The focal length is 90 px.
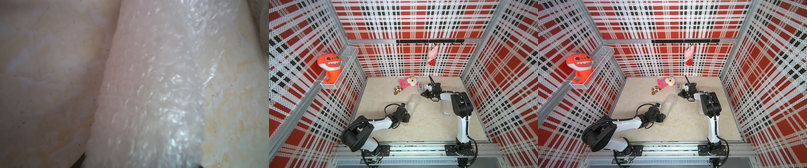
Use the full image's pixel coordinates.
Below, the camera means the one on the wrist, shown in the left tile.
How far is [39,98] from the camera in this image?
87mm

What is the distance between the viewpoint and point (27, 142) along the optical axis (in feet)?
0.266

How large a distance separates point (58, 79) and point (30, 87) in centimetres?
2.3

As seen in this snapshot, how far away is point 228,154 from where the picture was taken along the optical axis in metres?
0.149

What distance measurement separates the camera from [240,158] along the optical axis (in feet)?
0.511

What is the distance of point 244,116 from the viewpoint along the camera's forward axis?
0.569 feet

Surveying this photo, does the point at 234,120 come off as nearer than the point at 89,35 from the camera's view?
No

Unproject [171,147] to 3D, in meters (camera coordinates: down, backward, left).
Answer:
(0.044, -0.069, -0.026)

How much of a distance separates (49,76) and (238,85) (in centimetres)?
29.7

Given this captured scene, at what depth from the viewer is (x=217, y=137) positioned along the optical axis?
0.480 feet

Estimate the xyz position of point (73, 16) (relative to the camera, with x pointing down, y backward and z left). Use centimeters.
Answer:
(-7.0, -10.6, 7.0)

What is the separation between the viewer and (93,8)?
113mm

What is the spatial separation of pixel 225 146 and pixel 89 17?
10.30 inches

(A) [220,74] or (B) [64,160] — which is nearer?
(B) [64,160]

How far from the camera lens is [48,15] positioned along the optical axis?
0.099 metres

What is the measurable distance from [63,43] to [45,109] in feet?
0.208

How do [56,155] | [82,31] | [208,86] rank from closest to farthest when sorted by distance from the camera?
[56,155] → [82,31] → [208,86]
